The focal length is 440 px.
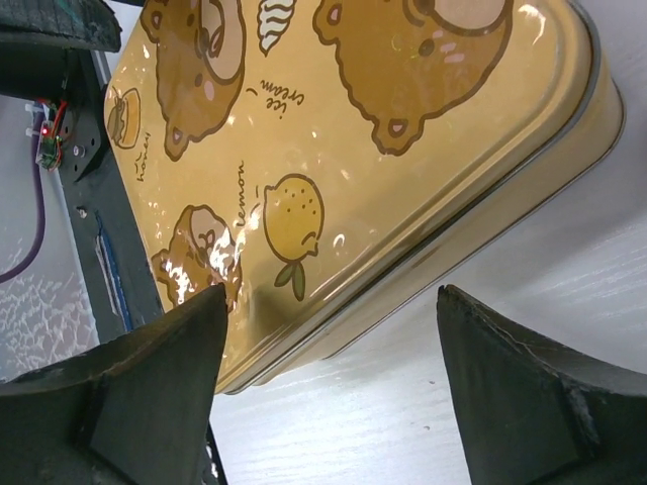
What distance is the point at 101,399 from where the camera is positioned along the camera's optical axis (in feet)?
0.230

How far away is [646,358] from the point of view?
0.446ft

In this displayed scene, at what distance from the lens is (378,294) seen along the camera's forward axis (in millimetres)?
141

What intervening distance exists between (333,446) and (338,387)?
0.031 metres

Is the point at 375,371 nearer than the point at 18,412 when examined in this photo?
No

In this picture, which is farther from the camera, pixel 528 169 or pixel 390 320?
pixel 390 320

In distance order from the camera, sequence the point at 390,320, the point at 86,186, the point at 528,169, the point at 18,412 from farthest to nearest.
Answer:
the point at 86,186 → the point at 390,320 → the point at 528,169 → the point at 18,412

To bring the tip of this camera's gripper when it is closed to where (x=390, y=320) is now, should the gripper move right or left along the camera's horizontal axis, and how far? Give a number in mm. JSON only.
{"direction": "right", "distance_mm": 28}

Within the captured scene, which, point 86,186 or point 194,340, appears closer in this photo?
point 194,340

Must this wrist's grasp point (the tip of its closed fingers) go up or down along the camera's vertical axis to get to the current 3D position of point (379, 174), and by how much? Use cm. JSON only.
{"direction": "up", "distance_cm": 3.6}

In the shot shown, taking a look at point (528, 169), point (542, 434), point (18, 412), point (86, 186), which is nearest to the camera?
point (18, 412)

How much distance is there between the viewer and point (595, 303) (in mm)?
144

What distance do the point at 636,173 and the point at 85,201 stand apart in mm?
403

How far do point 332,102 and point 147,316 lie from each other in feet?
0.866

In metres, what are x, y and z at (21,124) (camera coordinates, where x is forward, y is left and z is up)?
(0.495, 0.338, 0.132)

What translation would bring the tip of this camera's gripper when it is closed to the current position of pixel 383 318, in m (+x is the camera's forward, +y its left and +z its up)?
(0.046, -0.025, -0.017)

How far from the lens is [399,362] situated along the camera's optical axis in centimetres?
19.4

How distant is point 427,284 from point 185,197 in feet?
0.359

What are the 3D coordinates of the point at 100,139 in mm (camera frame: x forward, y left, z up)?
(356, 179, 83)

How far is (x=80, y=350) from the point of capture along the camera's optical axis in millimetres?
412

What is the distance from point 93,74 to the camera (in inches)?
14.69

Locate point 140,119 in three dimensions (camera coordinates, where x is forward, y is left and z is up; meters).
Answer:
(0.219, 0.091, 0.061)

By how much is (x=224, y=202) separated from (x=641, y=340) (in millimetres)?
152

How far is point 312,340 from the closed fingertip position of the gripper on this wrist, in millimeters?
17

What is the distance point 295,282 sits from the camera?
0.464 feet

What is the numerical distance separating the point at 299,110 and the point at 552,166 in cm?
7.8

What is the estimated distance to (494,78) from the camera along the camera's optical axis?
3.88 inches
